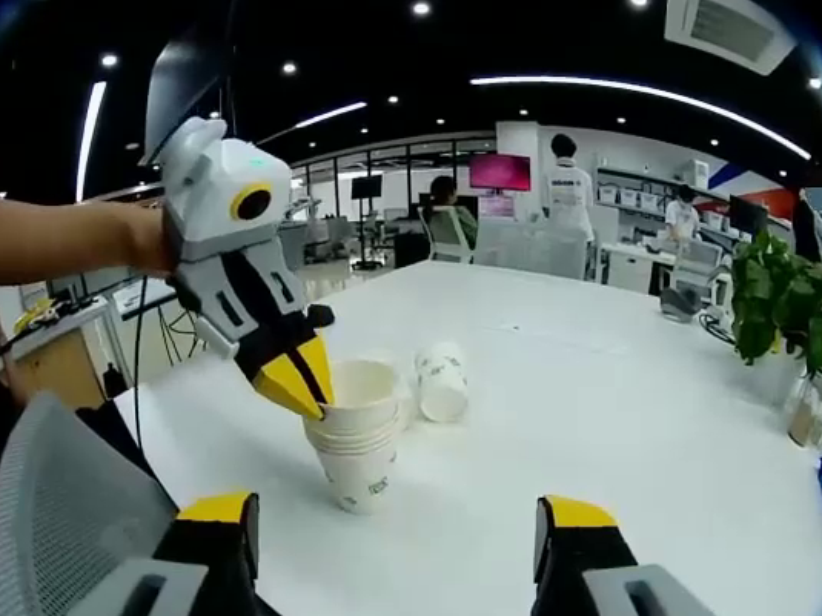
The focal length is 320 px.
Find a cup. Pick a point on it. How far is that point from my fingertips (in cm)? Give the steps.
Where the fingertips would meet: pixel (421, 473), depth ~ 12.8 cm
Cup: pixel (443, 384), depth ~ 34.8 cm
Forward = object depth - fingertip depth = 34.8 - 12.8 = 22.0 cm
Right of the fingertips ~ 4.2 cm
Down from the fingertips ~ -0.8 cm
Distance = sqrt(forward**2 + right**2 + down**2) = sqrt(22.0**2 + 4.2**2 + (-0.8)**2) = 22.4 cm
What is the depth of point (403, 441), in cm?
34.2
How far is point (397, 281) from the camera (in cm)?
100.2
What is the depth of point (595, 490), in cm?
24.5
